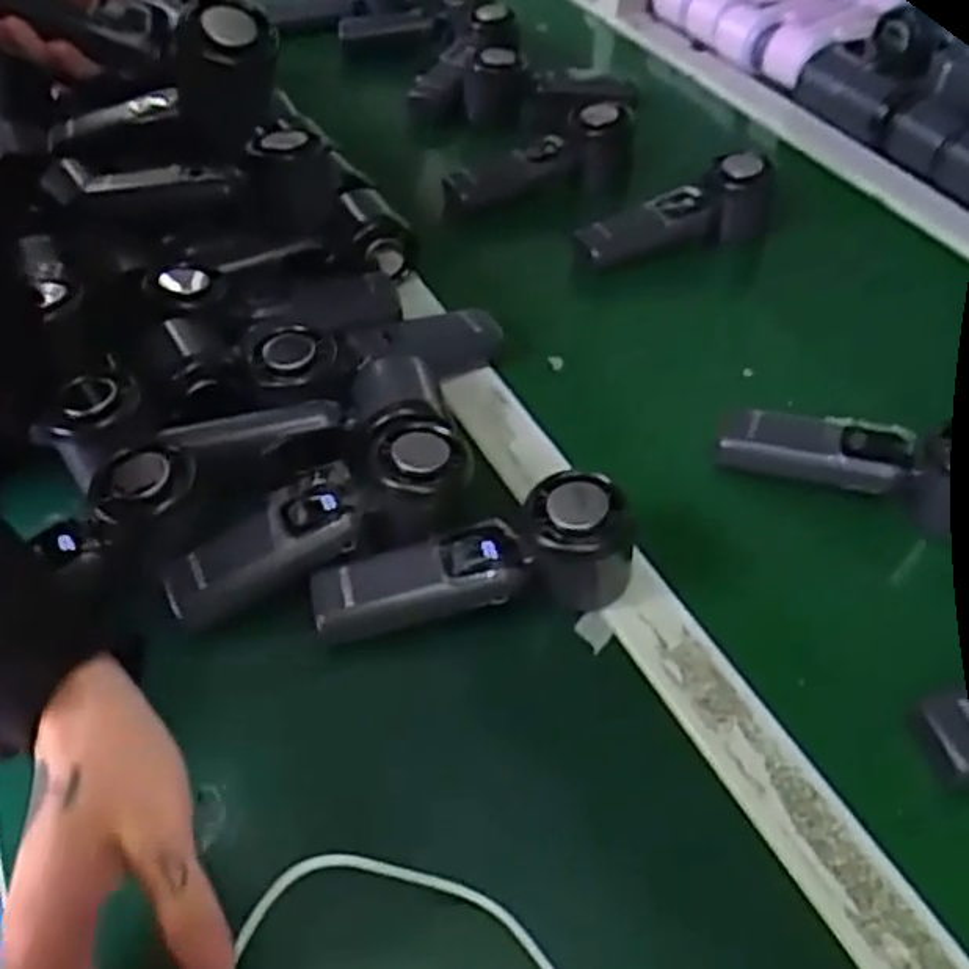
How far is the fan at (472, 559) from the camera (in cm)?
47.9
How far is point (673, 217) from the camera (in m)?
0.708
